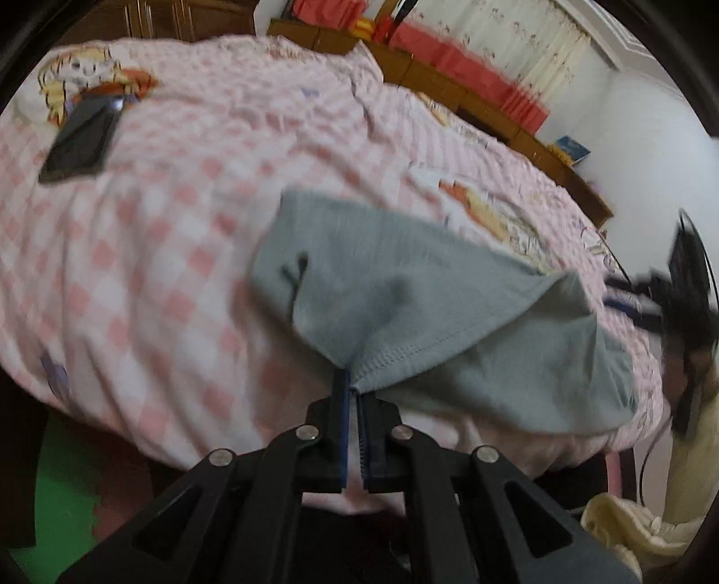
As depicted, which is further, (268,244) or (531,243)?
(531,243)

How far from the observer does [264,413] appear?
0.141 metres

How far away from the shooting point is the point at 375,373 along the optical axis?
4.62 inches

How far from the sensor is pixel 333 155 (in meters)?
0.270

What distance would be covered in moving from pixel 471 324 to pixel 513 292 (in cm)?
9.1

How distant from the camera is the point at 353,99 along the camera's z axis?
0.483 meters

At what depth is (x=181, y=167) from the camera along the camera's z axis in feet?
0.531

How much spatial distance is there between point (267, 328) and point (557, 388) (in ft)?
0.927

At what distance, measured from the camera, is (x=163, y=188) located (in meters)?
0.150

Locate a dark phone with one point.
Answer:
(83, 144)

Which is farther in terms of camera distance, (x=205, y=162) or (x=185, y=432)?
(x=205, y=162)

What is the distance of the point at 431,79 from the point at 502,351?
7.843 feet

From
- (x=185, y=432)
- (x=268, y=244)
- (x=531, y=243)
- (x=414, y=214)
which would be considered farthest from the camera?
(x=531, y=243)

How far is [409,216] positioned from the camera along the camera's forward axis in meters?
0.221

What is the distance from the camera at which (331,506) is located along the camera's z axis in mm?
152

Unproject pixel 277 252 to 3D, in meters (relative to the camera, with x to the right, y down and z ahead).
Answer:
(-0.042, -0.032, 0.158)

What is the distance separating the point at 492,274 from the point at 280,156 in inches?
9.24

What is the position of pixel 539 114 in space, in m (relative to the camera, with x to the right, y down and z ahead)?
(1.981, -1.990, 1.797)
